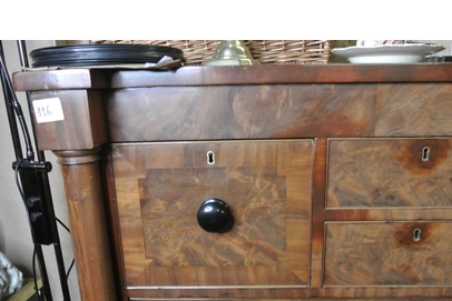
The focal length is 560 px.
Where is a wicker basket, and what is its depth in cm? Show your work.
Position in the image: (254, 47)
Endpoints: (91, 42), (330, 53)
Size in pixels = √((330 - 91)² + (53 - 42)²) = 239 px
Real size ≈ 46.1 cm
Depth = focal length · real size / size in pixels = 560 · 46.1 / 239 = 108.0 cm
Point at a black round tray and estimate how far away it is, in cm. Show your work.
Position in the image: (101, 54)
Endpoints: (30, 57), (182, 52)
Size in pixels = √((182 - 30)² + (57 - 52)²) = 152 px
Real size ≈ 24.0 cm
Depth = focal length · real size / size in pixels = 560 · 24.0 / 152 = 88.4 cm
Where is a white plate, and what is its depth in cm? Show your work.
Position in the image: (387, 52)
Endpoints: (333, 52), (444, 48)
Size in pixels = √((444 - 333)² + (52 - 48)²) = 111 px
Real size ≈ 19.0 cm
Depth = focal length · real size / size in pixels = 560 · 19.0 / 111 = 95.9 cm
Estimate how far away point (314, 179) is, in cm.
93.1
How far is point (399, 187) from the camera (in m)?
0.936
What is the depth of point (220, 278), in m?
0.988
